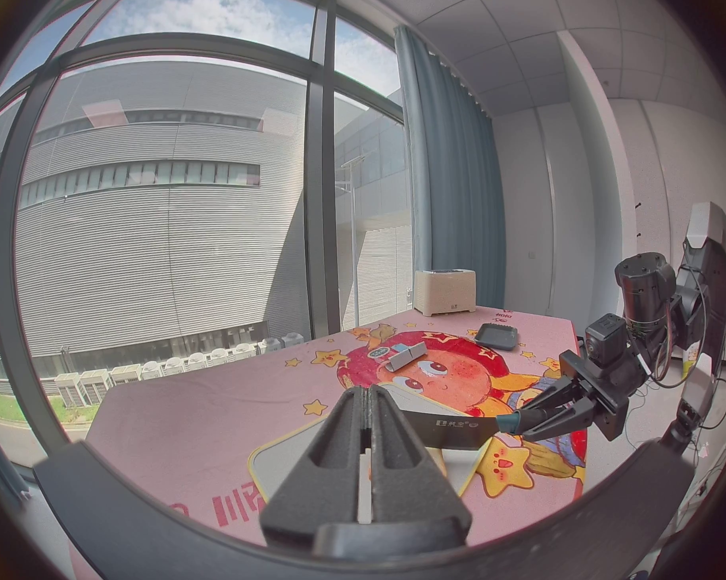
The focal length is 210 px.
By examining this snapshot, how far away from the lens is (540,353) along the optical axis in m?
0.39

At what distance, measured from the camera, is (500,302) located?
243.5cm

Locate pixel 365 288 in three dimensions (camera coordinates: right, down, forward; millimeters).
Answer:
(17, -11, 1213)

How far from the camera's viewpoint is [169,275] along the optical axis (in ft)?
1.97

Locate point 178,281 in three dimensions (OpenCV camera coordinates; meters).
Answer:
(-0.705, -0.027, 0.627)

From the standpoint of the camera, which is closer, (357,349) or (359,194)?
(357,349)

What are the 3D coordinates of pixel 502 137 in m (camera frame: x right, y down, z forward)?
(1.914, -2.071, 2.083)

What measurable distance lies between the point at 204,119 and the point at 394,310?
147.2cm

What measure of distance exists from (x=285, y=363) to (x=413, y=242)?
1.04 m

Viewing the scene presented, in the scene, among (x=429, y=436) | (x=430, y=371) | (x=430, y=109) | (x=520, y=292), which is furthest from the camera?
(x=520, y=292)

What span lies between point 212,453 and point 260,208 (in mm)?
868

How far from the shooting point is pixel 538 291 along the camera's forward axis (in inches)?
85.76

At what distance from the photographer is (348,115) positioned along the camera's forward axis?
38.03 inches

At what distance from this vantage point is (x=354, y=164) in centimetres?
104.4

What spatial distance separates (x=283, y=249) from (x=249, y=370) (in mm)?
635

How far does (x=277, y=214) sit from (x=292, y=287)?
34.6 cm

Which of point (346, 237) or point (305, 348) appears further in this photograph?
point (346, 237)

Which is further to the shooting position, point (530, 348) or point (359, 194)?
point (359, 194)

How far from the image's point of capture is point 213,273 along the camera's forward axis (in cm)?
71.4

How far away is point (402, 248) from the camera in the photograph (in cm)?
134.8

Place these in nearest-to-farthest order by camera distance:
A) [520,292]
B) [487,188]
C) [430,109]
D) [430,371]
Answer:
[430,371], [430,109], [487,188], [520,292]

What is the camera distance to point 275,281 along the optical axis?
89.4cm

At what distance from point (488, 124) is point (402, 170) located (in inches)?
81.52
